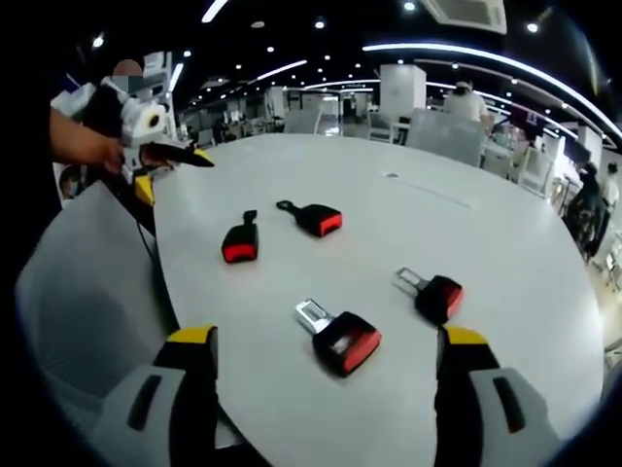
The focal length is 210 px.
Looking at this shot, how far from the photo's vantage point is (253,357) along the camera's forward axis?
167mm

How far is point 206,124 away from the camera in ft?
16.530

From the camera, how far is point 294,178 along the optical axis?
56.8 cm

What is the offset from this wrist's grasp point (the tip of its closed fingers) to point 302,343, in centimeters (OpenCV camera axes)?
(-1.9, 4.2, 5.5)

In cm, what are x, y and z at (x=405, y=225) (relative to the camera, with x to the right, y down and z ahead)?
(16.0, -2.3, 34.9)

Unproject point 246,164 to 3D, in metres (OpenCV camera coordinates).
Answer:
(-0.288, -0.293, 0.754)

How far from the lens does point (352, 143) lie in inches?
40.41

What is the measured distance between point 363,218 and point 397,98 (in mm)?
5082

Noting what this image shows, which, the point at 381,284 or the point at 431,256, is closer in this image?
the point at 381,284

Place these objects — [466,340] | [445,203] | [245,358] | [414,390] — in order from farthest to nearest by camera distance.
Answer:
[445,203], [245,358], [414,390], [466,340]

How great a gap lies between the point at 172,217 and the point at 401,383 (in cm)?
54.8

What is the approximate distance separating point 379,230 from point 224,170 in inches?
25.73

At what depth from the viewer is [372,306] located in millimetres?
214

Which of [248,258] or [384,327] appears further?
[248,258]

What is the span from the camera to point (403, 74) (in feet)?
11.097

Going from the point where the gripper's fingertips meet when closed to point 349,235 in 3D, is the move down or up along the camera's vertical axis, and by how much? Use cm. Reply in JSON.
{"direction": "up", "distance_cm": 6.5}

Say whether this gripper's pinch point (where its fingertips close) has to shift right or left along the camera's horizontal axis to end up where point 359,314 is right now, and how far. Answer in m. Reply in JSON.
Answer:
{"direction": "right", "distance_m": 0.040}

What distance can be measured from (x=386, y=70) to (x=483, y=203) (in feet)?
17.305

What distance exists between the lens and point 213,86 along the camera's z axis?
4.365 metres

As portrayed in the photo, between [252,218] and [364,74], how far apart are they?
264.11 inches

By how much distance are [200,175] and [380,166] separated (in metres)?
0.684

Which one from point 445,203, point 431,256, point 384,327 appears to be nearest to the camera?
point 384,327

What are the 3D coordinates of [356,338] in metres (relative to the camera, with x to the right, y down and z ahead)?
(0.032, 0.084, 0.155)

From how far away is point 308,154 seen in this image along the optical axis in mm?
823

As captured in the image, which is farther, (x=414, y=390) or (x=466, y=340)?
(x=414, y=390)

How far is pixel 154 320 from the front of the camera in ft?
0.593

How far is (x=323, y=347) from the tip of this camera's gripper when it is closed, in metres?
0.044
